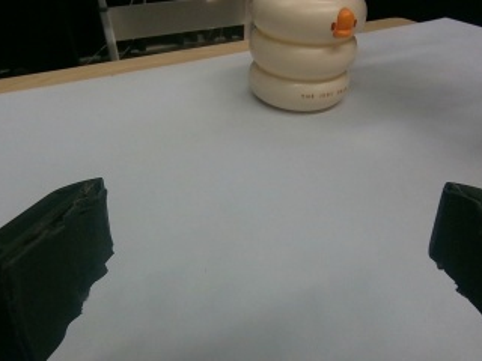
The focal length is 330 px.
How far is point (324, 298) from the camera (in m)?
0.173
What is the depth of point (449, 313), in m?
0.168
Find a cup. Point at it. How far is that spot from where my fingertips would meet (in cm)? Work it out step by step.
Where the fingertips would meet: pixel (267, 202), depth ~ 11.4 cm
Cup: pixel (305, 60), depth ~ 28.2 cm
Forward = object depth - fingertip depth = 28.2 - 11.4 = 16.8 cm
Right of the fingertips ~ 4.7 cm
Down from the fingertips ~ -11.1 cm
Total distance = sqrt(forward**2 + right**2 + down**2) = sqrt(16.8**2 + 4.7**2 + (-11.1)**2) = 20.7 cm
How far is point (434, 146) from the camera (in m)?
0.283
